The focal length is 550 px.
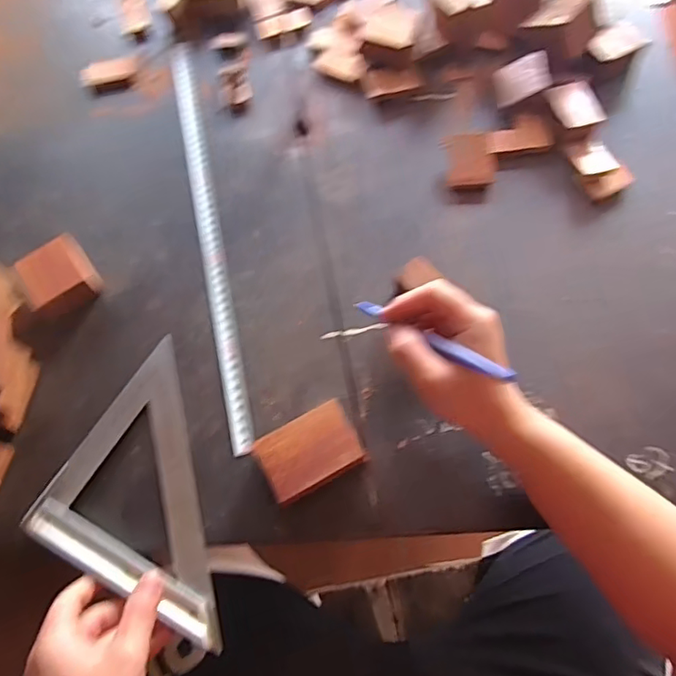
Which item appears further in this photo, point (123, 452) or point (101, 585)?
point (123, 452)

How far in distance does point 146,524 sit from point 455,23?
0.62 meters

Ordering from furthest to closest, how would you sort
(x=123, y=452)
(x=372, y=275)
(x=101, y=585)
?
(x=372, y=275), (x=123, y=452), (x=101, y=585)

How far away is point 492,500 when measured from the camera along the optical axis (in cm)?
44.4

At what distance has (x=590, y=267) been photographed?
535 mm

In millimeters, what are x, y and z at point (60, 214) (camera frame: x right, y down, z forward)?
(-293, -129, 586)

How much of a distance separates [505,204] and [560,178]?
2.37 inches

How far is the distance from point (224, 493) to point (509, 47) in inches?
22.44

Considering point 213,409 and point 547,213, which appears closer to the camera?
point 213,409

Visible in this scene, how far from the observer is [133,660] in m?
0.36

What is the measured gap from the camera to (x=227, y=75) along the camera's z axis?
0.64 meters

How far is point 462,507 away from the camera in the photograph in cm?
44.7

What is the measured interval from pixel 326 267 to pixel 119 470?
0.26 m

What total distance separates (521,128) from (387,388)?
0.31 meters

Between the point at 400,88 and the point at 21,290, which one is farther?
the point at 400,88

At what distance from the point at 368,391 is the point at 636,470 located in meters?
0.23

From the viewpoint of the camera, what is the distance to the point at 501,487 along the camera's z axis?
44.4cm

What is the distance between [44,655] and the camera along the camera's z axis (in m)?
0.35

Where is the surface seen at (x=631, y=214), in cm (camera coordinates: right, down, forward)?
(29.1, -12.1, 54.3)

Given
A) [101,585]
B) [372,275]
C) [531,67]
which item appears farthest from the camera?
[531,67]

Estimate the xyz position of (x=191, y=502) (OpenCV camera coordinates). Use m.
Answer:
(-0.123, 0.139, 0.455)

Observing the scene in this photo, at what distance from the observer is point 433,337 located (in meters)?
0.39

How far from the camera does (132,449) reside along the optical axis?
47.4 cm
